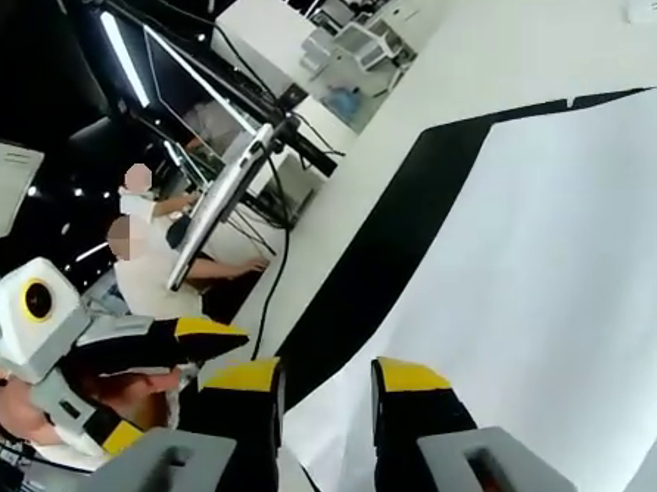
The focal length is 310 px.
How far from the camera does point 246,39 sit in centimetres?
348.6

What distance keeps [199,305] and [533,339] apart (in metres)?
1.49

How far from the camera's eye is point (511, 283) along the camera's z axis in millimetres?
138

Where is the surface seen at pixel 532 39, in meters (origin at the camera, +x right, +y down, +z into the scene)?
(0.232, -0.226, 0.233)

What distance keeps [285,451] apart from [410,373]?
0.503 ft

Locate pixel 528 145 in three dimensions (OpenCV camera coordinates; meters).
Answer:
(0.140, -0.068, 0.176)

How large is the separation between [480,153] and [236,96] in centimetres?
33.8

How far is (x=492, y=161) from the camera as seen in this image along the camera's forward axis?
0.20 meters

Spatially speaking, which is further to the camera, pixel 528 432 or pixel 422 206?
pixel 422 206

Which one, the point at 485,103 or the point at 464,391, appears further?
the point at 485,103

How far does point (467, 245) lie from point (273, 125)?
0.34 metres

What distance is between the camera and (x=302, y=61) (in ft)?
11.93

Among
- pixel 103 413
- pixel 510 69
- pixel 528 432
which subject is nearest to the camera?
pixel 528 432

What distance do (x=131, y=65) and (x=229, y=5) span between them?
1979 mm

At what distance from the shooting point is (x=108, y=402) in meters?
0.17

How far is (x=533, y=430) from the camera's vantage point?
0.277 feet

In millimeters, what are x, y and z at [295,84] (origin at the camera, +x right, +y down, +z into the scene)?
(-445, -2191, 3812)

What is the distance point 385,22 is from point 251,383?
319.7 centimetres

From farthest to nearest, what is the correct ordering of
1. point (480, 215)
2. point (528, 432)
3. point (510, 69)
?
point (510, 69) > point (480, 215) > point (528, 432)

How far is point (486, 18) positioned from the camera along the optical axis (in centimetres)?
37.0

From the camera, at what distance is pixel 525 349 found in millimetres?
111

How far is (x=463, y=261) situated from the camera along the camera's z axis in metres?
0.18

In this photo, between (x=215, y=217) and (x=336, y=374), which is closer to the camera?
(x=336, y=374)
